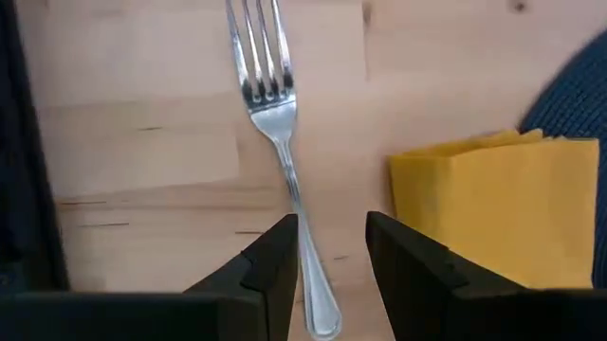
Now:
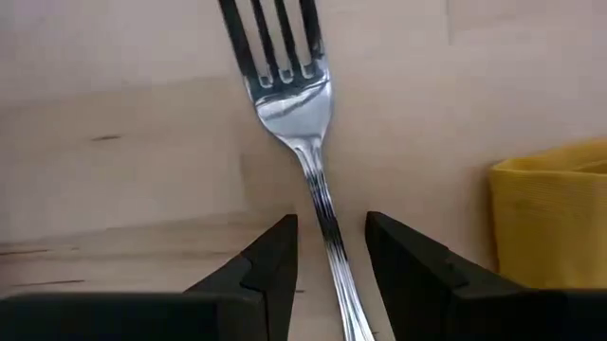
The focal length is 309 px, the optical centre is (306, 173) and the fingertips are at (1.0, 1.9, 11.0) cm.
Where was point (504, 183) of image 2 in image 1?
[401, 164]
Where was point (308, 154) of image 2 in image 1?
[282, 145]
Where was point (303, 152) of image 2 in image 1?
[279, 143]
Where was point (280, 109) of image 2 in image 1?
[265, 116]
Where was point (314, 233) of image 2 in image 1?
[280, 193]
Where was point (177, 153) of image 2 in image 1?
[196, 140]
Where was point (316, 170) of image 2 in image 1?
[287, 156]
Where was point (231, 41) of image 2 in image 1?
[235, 70]
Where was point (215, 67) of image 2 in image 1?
[222, 87]
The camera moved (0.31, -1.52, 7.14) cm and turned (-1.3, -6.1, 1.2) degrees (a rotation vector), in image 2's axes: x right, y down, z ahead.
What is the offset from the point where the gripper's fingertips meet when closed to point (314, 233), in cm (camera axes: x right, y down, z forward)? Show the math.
Same point in image 1: (280, 193)
Lens distortion: small
Corrected for the turn = (280, 193) rotated by (1.3, 6.1, -1.2) degrees = (313, 186)
Disparity in y = 186 − 233 = -47 px
Pixels from centre = 186 − 173 = 13 px
Depth = (focal length × move down − pixels from centre × move ahead) / disparity = (309 × (-1.52) − 13 × 7.14) / (-47) = (-469.68 − 92.82) / (-47) = -562.5 / (-47) = 12.0 cm
Right of the camera = (x − centre x) × depth / focal length = (314 − 306) × 12.0 / 309 = 0.3 cm
Down from the camera = (y − centre y) × depth / focal length = (233 − 173) × 12.0 / 309 = 2.3 cm
Offset = (right, down, depth) − fingertips = (0.3, 2.3, 12.0) − (1.0, 1.9, 11.0) = (-0.7, 0.4, 1.0) cm
Between the fingers? maybe
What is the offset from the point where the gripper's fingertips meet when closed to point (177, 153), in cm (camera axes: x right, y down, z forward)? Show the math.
Same point in image 1: (196, 140)
Lens distortion: small
Corrected for the turn = (196, 140) rotated by (1.3, 6.1, -1.2) degrees = (231, 136)
Disparity in x = 231 − 177 = 54 px
Pixels from centre = 231 − 306 = -75 px
Depth = (focal length × move right − pixels from centre × move ahead) / disparity = (309 × 0.31 − (-75) × 7.14) / 54 = (95.79 − (-535.5)) / 54 = 631.29 / 54 = 11.7 cm
Right of the camera = (x − centre x) × depth / focal length = (177 − 306) × 11.7 / 309 = -4.9 cm
Down from the camera = (y − centre y) × depth / focal length = (153 − 173) × 11.7 / 309 = -0.8 cm
Offset = (right, down, depth) − fingertips = (-4.9, -0.8, 11.7) − (1.0, 1.9, 11.0) = (-5.9, -2.7, 0.7) cm
Between the fingers? no
